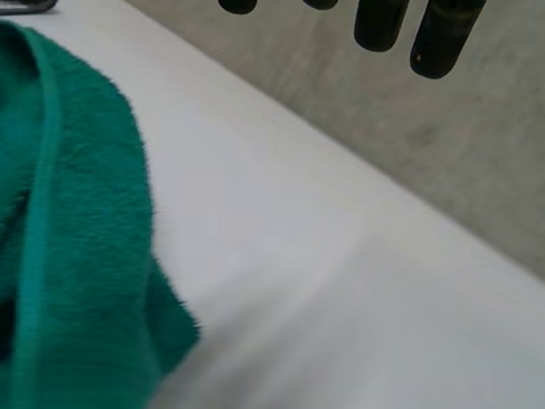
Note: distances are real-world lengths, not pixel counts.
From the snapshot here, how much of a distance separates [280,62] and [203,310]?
0.498 metres

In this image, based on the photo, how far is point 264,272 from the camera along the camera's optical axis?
1.239ft

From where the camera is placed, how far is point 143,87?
0.554 m

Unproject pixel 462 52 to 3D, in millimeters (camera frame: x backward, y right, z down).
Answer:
(-618, 221, -178)

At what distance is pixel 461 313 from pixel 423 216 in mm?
184

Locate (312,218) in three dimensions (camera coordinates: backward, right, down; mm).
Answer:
(-482, 36, 13)

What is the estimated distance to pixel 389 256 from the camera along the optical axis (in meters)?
0.494

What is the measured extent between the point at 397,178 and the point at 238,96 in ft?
0.775

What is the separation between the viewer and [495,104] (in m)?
0.615

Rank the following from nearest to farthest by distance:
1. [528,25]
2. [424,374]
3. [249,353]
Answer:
[249,353] → [424,374] → [528,25]

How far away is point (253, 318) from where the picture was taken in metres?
0.332

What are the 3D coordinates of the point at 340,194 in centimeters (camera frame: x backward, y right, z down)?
(-56.4, 7.2, -1.2)

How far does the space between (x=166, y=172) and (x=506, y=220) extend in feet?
1.395

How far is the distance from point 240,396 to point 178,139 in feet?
0.919

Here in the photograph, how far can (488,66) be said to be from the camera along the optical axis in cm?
60.9

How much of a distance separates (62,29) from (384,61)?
40.3 cm

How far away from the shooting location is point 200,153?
488 millimetres

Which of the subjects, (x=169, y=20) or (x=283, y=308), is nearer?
(x=283, y=308)

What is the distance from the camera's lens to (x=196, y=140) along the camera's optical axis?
1.657 feet

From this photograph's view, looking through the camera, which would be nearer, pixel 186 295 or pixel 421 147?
pixel 186 295

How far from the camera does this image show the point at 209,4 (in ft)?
2.515

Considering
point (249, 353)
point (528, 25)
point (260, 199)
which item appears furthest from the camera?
point (528, 25)

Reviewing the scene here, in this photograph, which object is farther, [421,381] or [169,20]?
[169,20]
